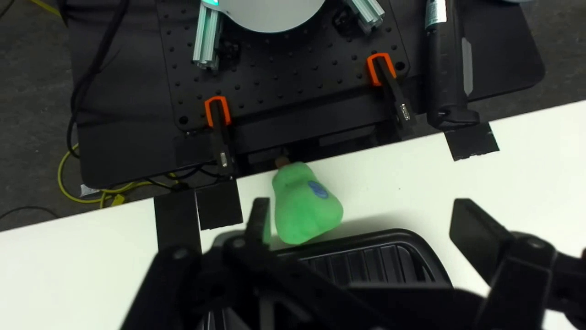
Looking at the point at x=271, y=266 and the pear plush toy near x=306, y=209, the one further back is the pear plush toy near x=306, y=209.
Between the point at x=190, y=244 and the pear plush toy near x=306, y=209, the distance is 0.16 m.
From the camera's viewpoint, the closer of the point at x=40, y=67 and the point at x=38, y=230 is the point at x=38, y=230.
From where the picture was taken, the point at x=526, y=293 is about 0.08 m away.
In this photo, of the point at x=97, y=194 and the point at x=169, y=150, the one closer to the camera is the point at x=169, y=150.
